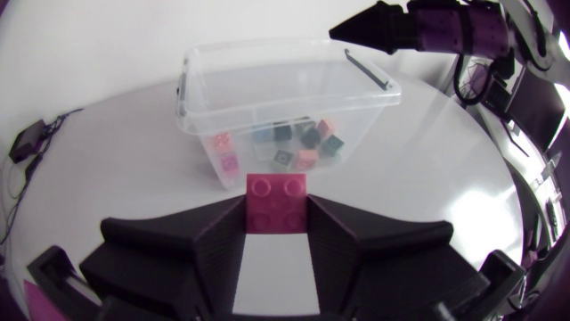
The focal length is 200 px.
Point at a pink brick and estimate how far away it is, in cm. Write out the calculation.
Location: (278, 189)
Edge pixels: (276, 174), (276, 234)
Apparent span = 234 − 174 = 60 px
Actual span ≈ 3.2 cm
Depth = focal length × actual span / apparent span = 200 × 3.2 / 60 = 10.7 cm
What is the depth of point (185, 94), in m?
0.198
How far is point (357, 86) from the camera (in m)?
0.317
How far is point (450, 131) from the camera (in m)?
0.484
